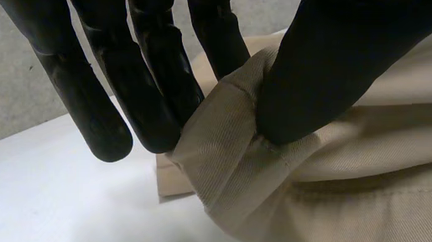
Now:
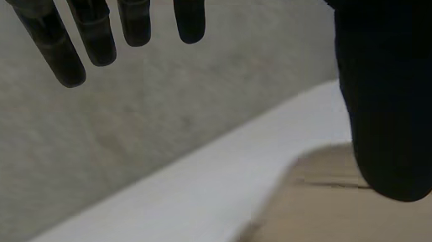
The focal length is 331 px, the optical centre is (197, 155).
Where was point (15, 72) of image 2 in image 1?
out of view
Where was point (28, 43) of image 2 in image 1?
out of view
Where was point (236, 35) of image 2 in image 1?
out of view
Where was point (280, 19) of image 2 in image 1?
out of view
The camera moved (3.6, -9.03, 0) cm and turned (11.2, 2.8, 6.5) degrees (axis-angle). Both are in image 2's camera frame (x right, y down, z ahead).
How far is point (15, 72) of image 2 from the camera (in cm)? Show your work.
Match in image 1: out of view, so can't triangulate
Estimated depth ≈ 59.5 cm
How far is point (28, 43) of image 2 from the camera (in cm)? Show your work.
Match in image 1: out of view, so can't triangulate
Estimated depth ≈ 60.0 cm
